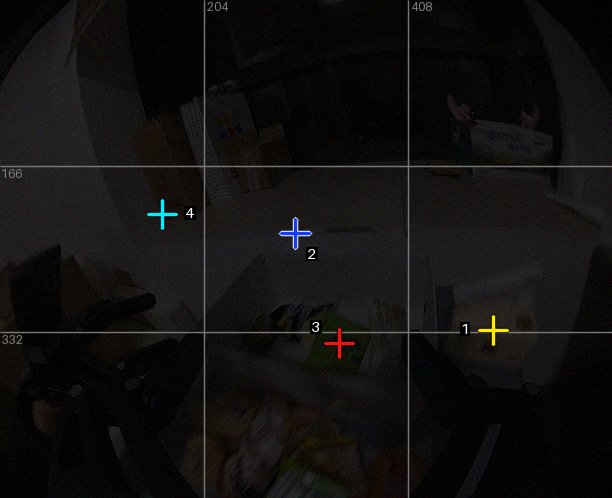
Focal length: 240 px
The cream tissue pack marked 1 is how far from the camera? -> 20.8 centimeters.
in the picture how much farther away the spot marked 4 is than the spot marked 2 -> 40.6 centimeters.
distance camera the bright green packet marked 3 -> 32.4 centimeters.
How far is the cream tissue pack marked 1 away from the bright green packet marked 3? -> 21.8 centimeters.
